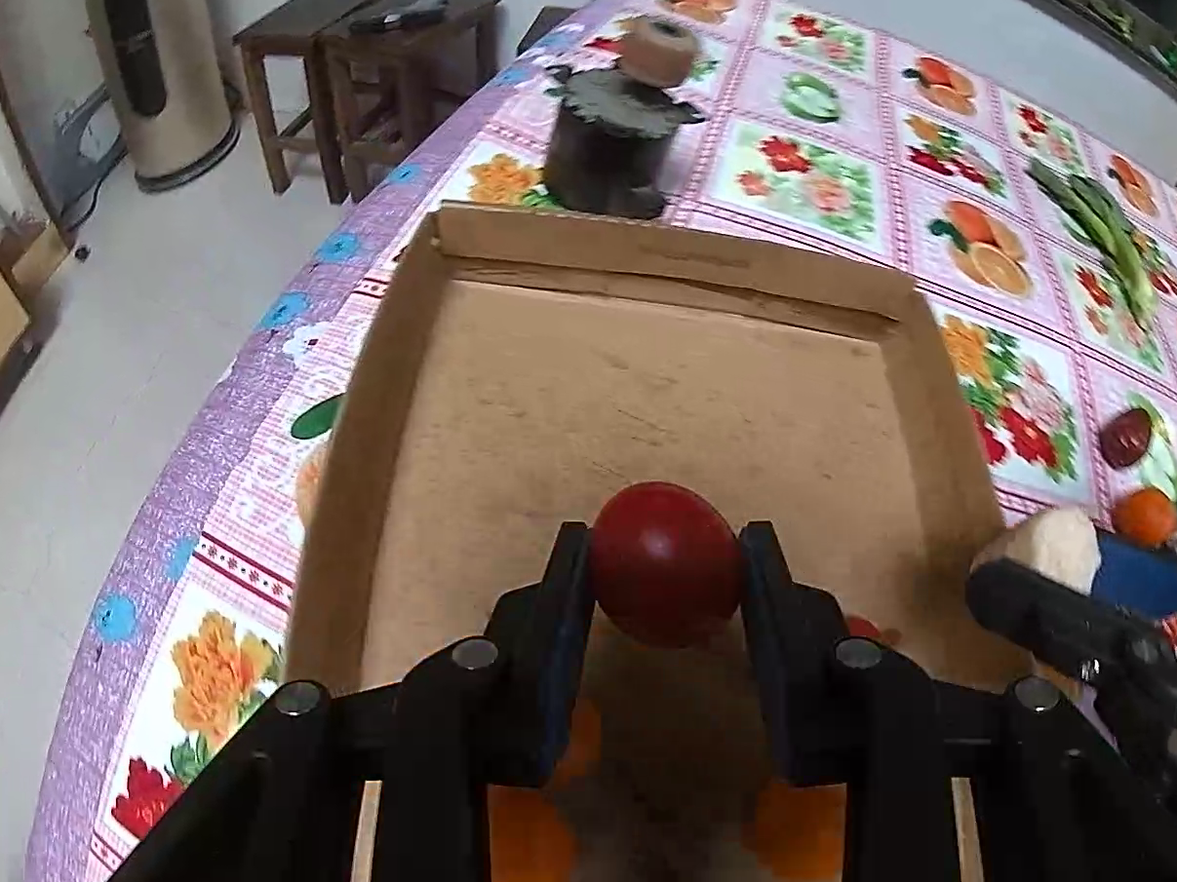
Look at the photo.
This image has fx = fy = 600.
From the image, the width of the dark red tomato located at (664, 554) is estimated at 1.1 inches.
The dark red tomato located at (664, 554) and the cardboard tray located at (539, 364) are 5.1 inches apart.
